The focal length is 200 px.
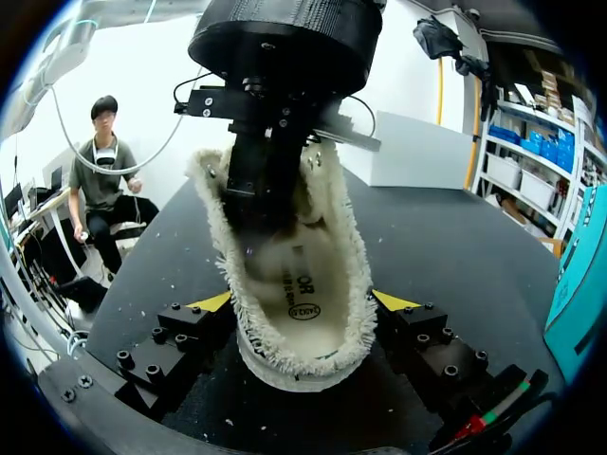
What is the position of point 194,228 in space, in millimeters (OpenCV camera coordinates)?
(-132, 5, 218)

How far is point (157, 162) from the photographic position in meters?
1.260

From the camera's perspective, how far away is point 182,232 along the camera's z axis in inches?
8.22

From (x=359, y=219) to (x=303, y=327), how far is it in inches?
6.84

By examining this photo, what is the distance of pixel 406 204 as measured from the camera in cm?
28.8

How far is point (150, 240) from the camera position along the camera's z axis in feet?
0.632

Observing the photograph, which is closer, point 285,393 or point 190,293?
point 285,393

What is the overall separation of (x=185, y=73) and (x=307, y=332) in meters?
1.695

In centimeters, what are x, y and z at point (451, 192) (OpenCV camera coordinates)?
(33.2, -7.3, 36.0)

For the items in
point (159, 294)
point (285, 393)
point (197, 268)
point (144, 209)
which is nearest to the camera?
point (285, 393)

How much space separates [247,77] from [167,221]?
0.237 m

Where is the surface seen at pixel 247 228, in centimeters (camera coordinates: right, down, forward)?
(-4.0, 0.3, 13.5)

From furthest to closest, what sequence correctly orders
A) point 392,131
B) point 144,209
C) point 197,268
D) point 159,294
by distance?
point 144,209 → point 392,131 → point 197,268 → point 159,294

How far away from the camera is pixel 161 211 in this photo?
259 mm

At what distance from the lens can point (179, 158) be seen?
1.284 m

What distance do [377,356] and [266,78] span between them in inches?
6.33

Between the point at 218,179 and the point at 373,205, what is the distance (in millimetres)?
225

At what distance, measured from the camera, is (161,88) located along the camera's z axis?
969 millimetres

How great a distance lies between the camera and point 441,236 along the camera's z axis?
0.208 meters

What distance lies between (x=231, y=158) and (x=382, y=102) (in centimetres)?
169.5

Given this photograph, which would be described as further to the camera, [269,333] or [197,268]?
[197,268]

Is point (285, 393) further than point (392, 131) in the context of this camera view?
No

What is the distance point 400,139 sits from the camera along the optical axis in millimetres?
314
